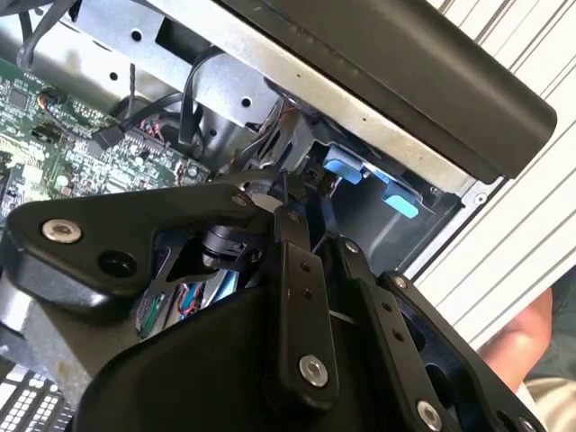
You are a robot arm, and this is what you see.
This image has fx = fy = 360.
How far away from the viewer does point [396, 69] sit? 4.7in
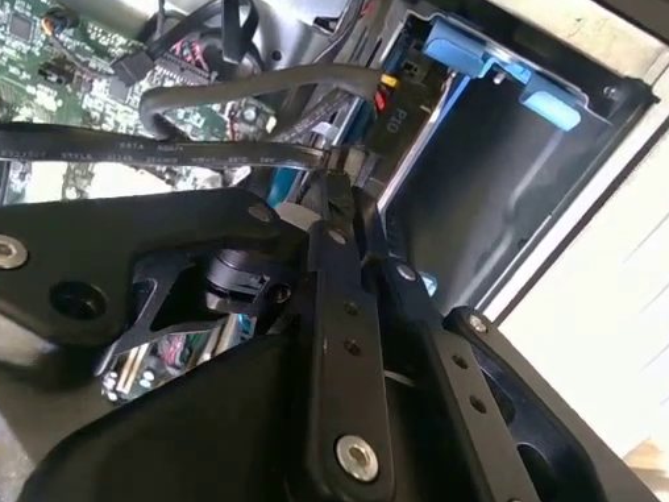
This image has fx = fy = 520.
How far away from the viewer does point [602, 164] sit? 5.8in
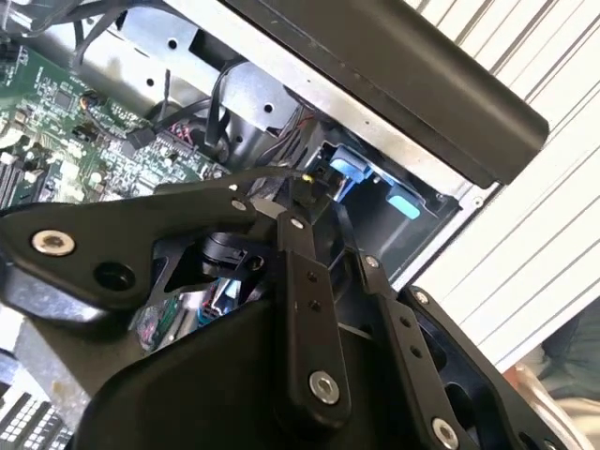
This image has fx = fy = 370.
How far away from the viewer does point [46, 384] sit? 2.5in
